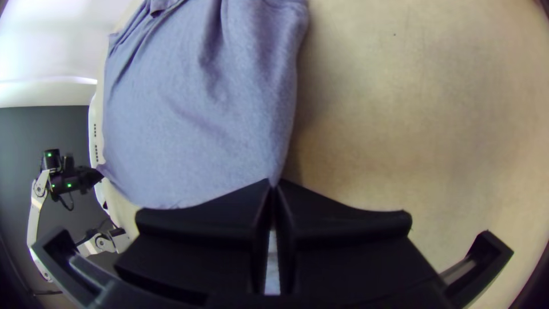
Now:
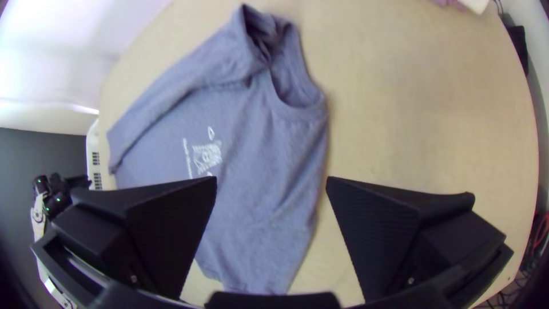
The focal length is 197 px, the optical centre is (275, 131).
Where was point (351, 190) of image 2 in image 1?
on the gripper
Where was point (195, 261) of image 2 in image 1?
hidden
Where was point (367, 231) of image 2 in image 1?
on the gripper
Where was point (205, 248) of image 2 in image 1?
hidden
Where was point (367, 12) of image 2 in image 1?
out of view
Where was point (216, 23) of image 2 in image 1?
out of view
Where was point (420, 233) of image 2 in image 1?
on the gripper
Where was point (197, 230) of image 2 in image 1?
on the gripper
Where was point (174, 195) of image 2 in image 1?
on the gripper
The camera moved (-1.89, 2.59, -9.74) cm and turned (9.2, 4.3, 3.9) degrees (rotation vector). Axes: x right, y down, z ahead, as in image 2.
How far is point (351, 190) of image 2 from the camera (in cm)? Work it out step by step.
In image 1: it moves with the camera, so can't triangulate
Depth by eye ≈ 8.0 cm
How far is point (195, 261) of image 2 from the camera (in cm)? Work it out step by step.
In image 1: hidden, so can't triangulate
Depth by eye ≈ 28.4 cm
